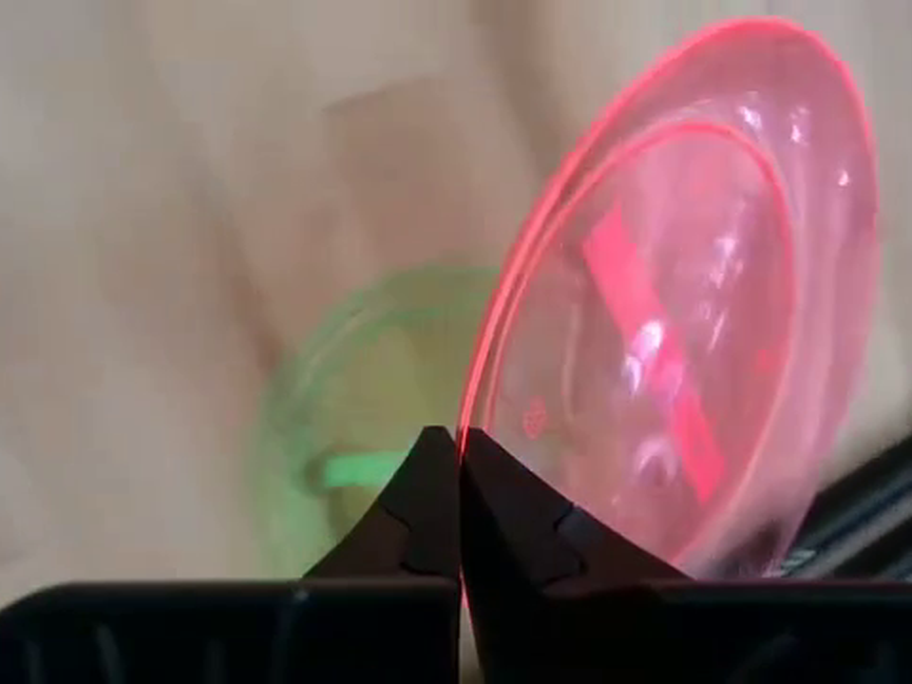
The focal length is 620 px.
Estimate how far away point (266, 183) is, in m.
0.211
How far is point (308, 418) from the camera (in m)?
0.230
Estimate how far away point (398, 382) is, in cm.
24.0
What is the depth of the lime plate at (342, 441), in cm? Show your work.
Physical size ≈ 12.6 cm
Edges: (259, 504), (487, 268)
Apparent size = √((487 − 259)² + (504 − 268)²) = 328 px
Depth = focal length × physical size / apparent size = 620 × 12.6 / 328 = 23.8 cm
